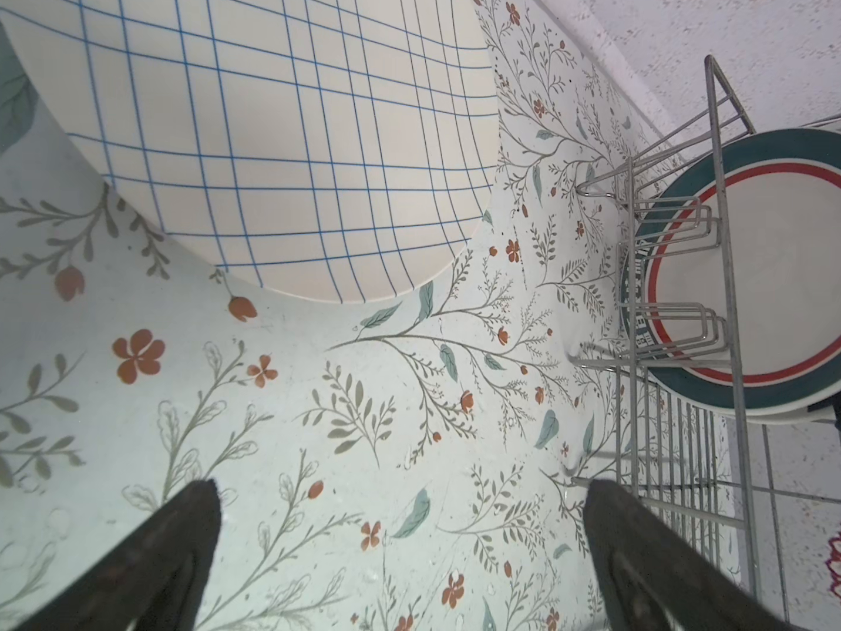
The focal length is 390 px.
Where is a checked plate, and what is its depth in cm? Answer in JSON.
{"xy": [249, 110], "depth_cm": 17.1}
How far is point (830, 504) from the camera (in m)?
0.503
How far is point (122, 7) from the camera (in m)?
0.144
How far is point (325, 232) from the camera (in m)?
0.186
